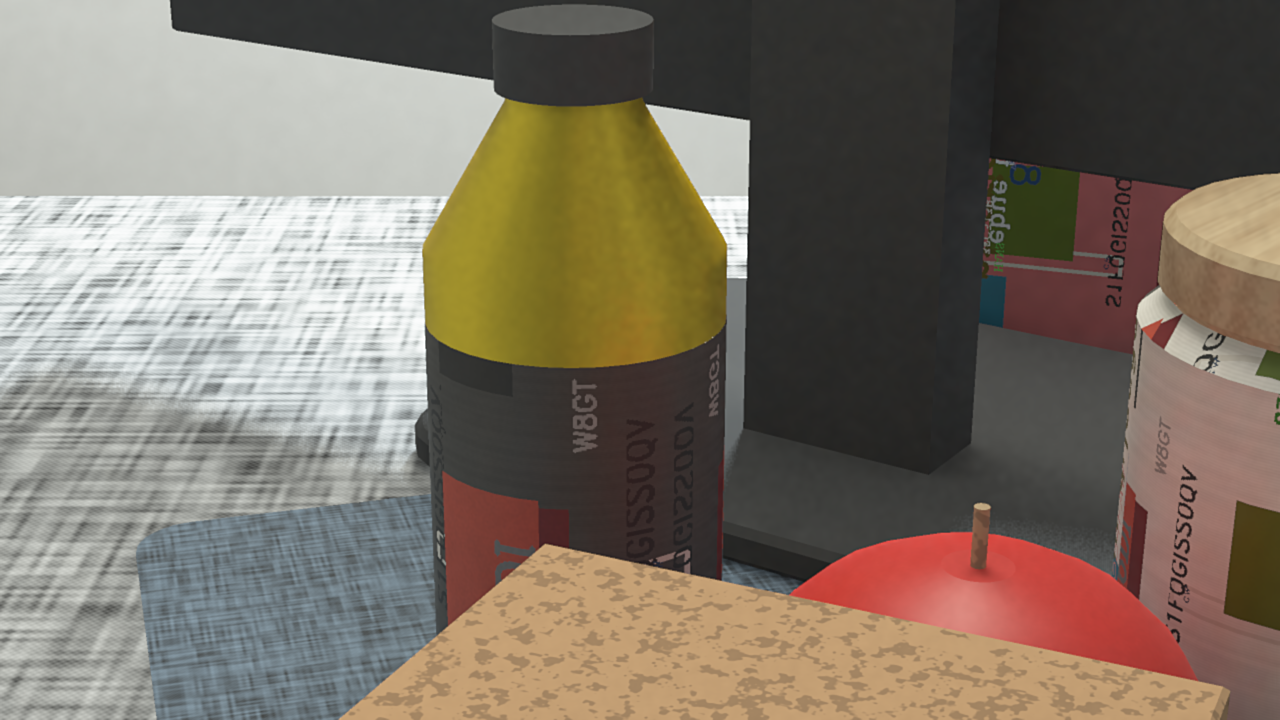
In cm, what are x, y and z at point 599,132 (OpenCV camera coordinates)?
(-0.7, -4.2, 36.4)

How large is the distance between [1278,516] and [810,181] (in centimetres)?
19.1

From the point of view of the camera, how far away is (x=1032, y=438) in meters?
0.528

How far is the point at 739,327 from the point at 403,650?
20.3 cm

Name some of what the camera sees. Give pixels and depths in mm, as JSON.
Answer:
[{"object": "bottle", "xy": [573, 321], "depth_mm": 360}]

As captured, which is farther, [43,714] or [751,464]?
[751,464]

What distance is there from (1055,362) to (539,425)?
0.840ft

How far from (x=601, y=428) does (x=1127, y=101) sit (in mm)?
179

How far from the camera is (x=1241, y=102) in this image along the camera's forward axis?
45.9 centimetres

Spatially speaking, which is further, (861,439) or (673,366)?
(861,439)

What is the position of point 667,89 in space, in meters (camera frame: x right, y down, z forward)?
(0.008, -0.074, 0.548)

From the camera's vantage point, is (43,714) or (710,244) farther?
(43,714)

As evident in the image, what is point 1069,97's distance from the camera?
483 mm

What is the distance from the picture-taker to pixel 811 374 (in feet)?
1.695

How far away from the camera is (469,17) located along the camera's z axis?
0.580 meters

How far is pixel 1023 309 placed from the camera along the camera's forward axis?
24.29 inches

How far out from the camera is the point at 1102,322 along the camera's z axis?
610 mm

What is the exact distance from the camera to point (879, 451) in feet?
1.678
